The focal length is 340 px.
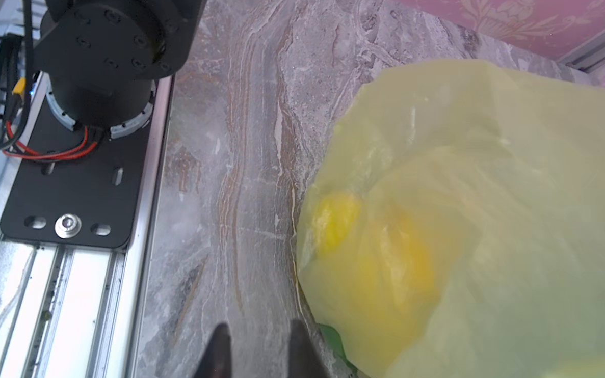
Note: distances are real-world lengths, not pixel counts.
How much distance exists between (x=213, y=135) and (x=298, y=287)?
12.6 centimetres

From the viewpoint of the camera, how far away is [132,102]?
20.1 centimetres

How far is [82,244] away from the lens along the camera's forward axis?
19.3 cm

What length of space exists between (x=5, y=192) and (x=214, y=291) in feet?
0.460

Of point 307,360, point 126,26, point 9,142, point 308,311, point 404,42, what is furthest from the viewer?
point 404,42

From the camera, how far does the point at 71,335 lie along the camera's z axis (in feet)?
0.609

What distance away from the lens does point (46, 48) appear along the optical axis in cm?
13.8

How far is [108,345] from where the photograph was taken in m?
0.193

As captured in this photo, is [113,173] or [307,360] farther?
[113,173]

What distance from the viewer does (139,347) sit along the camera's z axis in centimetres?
20.0

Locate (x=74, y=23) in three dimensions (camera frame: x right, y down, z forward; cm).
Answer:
(-9.5, -6.4, 12.5)

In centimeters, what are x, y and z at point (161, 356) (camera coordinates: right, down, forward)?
(-8.4, 9.1, 20.4)

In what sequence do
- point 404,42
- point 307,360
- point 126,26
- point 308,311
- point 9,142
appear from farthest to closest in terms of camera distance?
point 404,42 > point 308,311 > point 9,142 > point 126,26 > point 307,360

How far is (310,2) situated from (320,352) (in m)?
0.330

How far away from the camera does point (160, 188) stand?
23.4 cm

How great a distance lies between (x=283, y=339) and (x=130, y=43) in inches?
7.66

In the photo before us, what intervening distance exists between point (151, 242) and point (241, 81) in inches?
5.96

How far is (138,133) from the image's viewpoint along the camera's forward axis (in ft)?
0.751

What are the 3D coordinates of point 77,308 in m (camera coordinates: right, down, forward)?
(-0.130, 0.064, 0.190)

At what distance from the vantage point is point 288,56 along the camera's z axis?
1.095 feet

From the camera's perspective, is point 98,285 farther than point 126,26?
Yes

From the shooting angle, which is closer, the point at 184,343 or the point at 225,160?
the point at 184,343

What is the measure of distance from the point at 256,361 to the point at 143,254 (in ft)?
0.312
